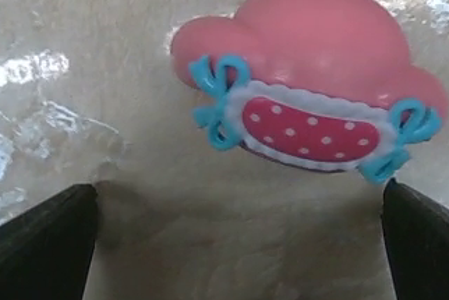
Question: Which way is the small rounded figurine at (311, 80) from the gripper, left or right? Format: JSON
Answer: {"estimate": "right"}

